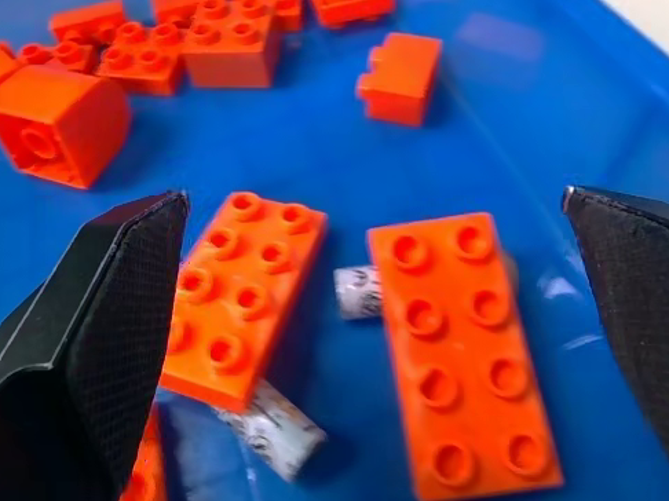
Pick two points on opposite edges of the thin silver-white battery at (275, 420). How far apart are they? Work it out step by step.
True size ~ 1.3 cm
Edge pixels: (250, 447), (292, 403)
Apparent size = sqrt((292 - 250)**2 + (447 - 403)**2) = 61 px
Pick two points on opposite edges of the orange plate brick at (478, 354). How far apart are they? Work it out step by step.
True size ~ 3.1 cm
Edge pixels: (395, 370), (526, 345)
Apparent size = sqrt((526 - 395)**2 + (370 - 345)**2) = 133 px
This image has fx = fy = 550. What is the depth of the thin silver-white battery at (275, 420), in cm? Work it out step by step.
Depth = focal length * true size / apparent size = 550 * 1.3 / 61 = 11.7 cm
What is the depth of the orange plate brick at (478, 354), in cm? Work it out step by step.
Depth = focal length * true size / apparent size = 550 * 3.1 / 133 = 12.8 cm
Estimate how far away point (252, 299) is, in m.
0.14
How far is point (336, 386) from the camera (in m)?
0.14
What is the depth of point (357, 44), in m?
0.21
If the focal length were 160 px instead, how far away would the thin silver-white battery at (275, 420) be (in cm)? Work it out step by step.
Depth = focal length * true size / apparent size = 160 * 1.3 / 61 = 3.4 cm
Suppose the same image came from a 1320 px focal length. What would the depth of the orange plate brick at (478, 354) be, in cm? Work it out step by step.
Depth = focal length * true size / apparent size = 1320 * 3.1 / 133 = 30.8 cm
